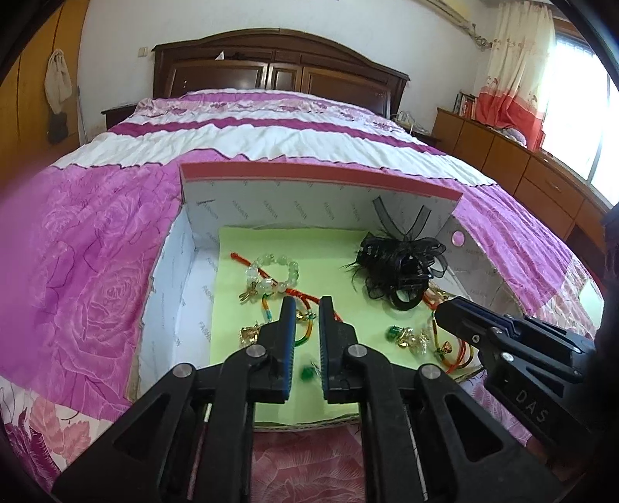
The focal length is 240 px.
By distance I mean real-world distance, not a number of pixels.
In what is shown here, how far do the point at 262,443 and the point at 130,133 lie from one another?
799 millimetres

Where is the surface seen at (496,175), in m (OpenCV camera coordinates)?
(1.392, -0.524, 1.259)

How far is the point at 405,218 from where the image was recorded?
22.8cm

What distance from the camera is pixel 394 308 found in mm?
185

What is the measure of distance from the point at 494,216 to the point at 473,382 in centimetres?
43.3

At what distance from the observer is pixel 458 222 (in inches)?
8.70

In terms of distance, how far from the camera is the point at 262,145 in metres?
0.462

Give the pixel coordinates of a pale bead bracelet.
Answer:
(271, 271)

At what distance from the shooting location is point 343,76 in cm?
144.5

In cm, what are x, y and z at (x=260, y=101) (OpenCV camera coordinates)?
(-24.2, -77.8, 108.7)

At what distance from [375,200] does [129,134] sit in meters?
0.743

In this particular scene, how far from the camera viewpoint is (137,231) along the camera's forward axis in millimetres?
200

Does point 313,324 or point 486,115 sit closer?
point 313,324

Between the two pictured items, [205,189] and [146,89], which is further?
[146,89]

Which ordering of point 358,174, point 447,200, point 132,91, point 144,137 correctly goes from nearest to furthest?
1. point 358,174
2. point 447,200
3. point 144,137
4. point 132,91

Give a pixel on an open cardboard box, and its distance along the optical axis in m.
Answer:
[302,201], 0.199 m

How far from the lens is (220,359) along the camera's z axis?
131 mm

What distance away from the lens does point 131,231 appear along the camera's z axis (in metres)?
0.200

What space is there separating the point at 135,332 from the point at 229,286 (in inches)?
3.32
